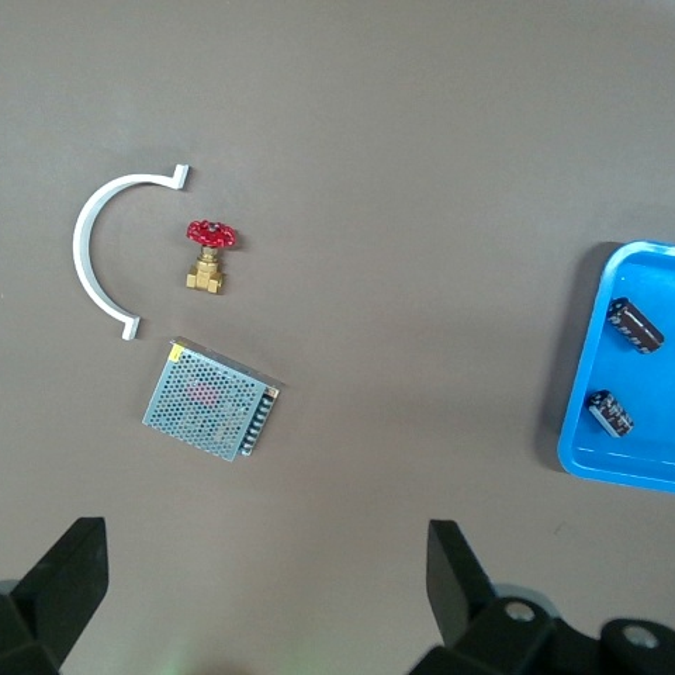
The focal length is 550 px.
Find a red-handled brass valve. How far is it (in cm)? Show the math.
Pixel: (214, 235)
Edges: (211, 222), (211, 291)
Size in the image = 291 − 222 = 69 px
Actual size ≈ 7.3 cm
Distance = focal length × actual size / size in the image = 550 × 7.3 / 69 = 58.2 cm
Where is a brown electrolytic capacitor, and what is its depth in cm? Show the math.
Pixel: (623, 315)
Edges: (611, 303), (657, 349)
Size in the image = √((657 − 611)² + (349 − 303)²) = 65 px
Actual size ≈ 6.9 cm
Distance = focal length × actual size / size in the image = 550 × 6.9 / 65 = 58.4 cm
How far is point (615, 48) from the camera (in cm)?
55.2
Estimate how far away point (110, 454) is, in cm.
64.9
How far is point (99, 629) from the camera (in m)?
0.69
